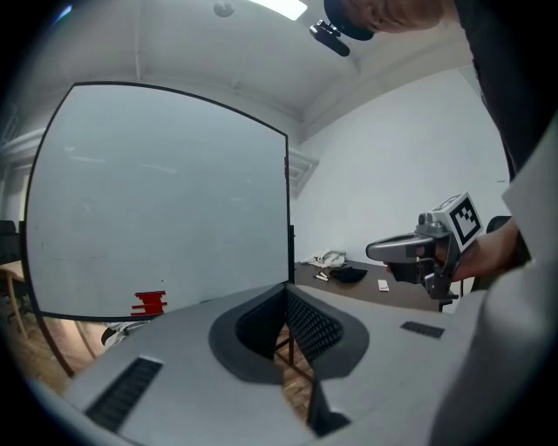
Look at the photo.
Input: What's the depth of the spot at x=287, y=280 in this frame?
A: 1.04 m B: 0.71 m C: 0.48 m D: 1.54 m
Output: B
Input: What's the depth of the spot at x=298, y=317 in this frame?
A: 0.08 m B: 0.05 m C: 0.01 m D: 0.03 m
Output: A
Input: What's the depth of the spot at x=284, y=118 in this frame?
A: 0.67 m B: 2.04 m C: 1.17 m
Output: B
Input: What's the depth of the spot at x=268, y=102 in this frame?
A: 1.27 m B: 1.91 m
Output: B
Input: What's the depth of the spot at x=313, y=126 in this frame?
A: 8.26 m B: 0.85 m C: 3.88 m D: 1.82 m
Output: D
Input: What's the depth of the spot at x=288, y=111 in this frame?
A: 2.06 m B: 3.45 m
Output: A
Input: Can you estimate how far the spot at x=268, y=102 is from the spot at x=313, y=126?
A: 0.58 m B: 0.99 m C: 0.35 m D: 1.67 m
Output: B
Input: please estimate depth for the spot at x=265, y=102
A: 1.18 m B: 3.05 m C: 4.90 m D: 1.90 m
Output: D
